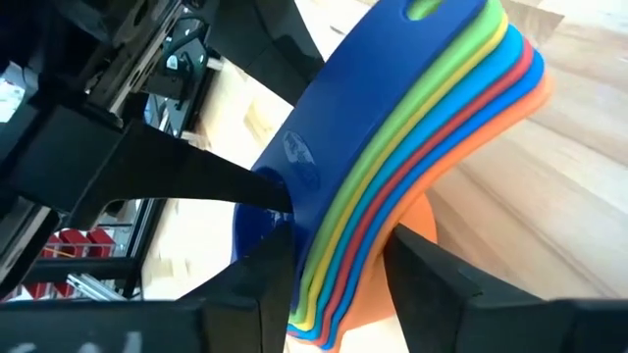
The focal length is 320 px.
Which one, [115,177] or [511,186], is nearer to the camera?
[115,177]

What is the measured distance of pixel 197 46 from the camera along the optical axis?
16.31 inches

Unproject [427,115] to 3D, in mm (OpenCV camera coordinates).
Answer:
(29, -16, 79)

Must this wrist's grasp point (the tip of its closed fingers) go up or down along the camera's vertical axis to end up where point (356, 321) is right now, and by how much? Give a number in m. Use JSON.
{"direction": "down", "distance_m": 0.030}

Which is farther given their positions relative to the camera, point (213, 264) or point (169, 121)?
point (169, 121)

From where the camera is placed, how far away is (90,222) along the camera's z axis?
0.07 metres

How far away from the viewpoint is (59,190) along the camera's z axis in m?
0.07

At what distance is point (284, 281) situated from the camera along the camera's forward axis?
7.9 cm

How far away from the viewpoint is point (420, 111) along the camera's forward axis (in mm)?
78

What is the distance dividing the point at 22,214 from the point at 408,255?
9.9 cm

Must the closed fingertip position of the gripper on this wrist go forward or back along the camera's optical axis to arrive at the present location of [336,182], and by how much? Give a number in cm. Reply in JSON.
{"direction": "back", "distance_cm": 2.1}

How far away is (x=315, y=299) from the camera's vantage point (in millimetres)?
100

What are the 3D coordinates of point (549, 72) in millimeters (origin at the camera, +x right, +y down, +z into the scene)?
(91, -41, 121)

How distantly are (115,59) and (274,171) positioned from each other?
57 mm

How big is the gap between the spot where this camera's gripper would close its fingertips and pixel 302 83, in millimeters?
55

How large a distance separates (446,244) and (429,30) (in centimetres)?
9.7

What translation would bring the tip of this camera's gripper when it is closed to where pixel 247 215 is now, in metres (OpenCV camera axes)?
(-0.035, -0.005, 0.013)

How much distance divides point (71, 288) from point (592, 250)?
0.66 m

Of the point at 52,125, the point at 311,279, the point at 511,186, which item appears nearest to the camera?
the point at 52,125

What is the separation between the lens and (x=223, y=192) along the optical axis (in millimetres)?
97

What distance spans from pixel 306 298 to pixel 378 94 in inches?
2.55

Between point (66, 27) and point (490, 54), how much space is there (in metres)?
0.10

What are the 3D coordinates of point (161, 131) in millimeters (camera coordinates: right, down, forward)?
(-39, -13, 82)

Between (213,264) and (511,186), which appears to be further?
(213,264)

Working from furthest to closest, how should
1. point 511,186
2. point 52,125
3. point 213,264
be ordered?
point 213,264, point 511,186, point 52,125

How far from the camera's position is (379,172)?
85mm

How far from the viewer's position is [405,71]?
0.08 metres
